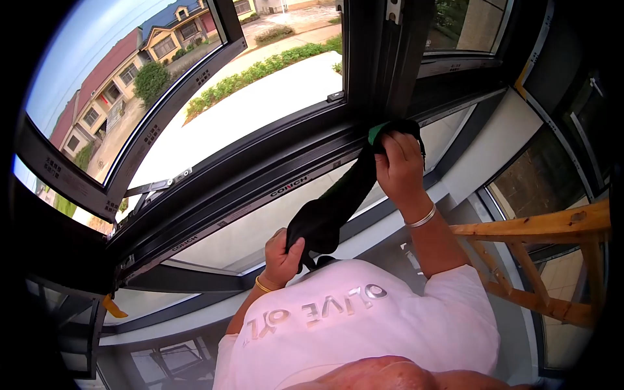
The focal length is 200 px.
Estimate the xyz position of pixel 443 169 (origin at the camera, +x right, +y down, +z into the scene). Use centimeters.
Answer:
(75.8, -16.4, 104.8)

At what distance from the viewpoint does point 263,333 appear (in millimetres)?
222

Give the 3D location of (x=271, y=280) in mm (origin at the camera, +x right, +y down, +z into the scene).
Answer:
(-91, 158, 342)

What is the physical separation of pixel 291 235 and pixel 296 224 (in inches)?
0.84

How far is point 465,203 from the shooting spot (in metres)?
1.131

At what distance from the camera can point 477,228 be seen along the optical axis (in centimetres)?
59.6

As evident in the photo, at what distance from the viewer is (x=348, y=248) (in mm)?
1065

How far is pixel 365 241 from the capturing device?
1.076 meters

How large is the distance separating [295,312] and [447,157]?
112.5 centimetres

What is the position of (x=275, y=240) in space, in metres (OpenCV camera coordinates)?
(-0.076, 0.076, 0.332)

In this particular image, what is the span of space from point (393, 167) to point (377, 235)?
0.878 m

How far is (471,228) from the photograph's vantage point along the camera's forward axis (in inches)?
25.16

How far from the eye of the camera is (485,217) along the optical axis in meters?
1.022

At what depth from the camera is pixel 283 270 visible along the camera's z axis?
0.330m

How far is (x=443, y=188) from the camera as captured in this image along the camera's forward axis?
112.1 centimetres
